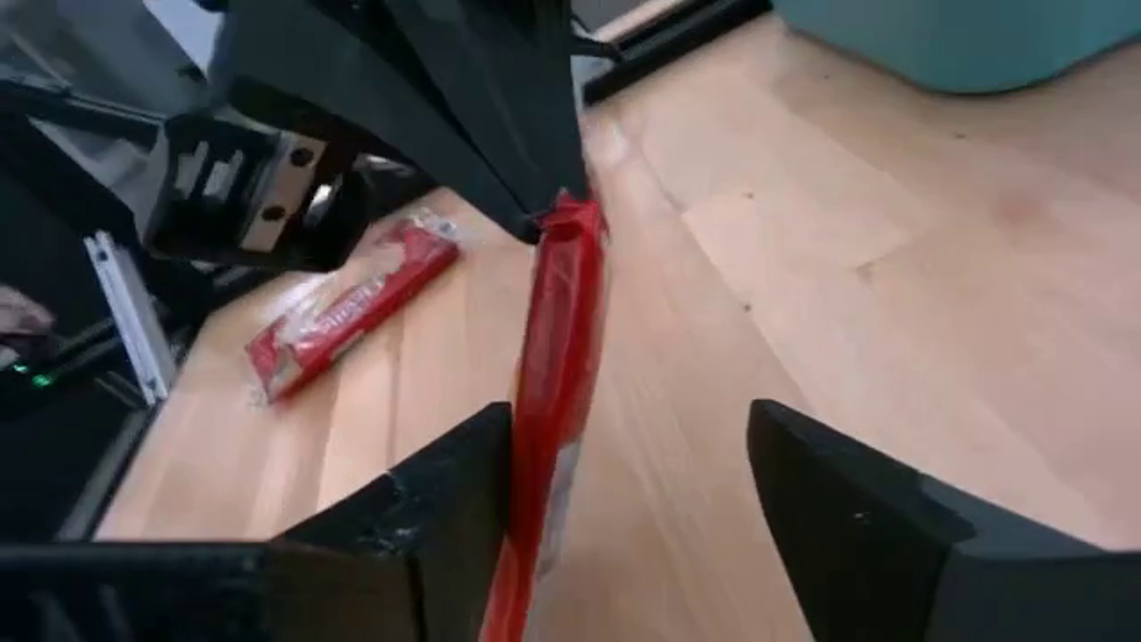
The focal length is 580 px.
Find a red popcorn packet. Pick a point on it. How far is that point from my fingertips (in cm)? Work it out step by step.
Where the fingertips would meet: at (629, 422), depth: about 10.9 cm
Red popcorn packet: at (314, 332), depth: about 39.0 cm
Ahead = object depth - fingertip depth = 39.0 - 10.9 = 28.1 cm
Right of the fingertips: about -18.7 cm
Down from the fingertips: about -1.3 cm
Total distance = sqrt(ahead^2 + right^2 + down^2) = sqrt(28.1^2 + (-18.7)^2 + (-1.3)^2) = 33.8 cm
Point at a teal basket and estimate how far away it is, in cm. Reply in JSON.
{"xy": [960, 45], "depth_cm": 26.6}
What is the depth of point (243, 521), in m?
0.310
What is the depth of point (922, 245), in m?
0.241
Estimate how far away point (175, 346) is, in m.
0.508
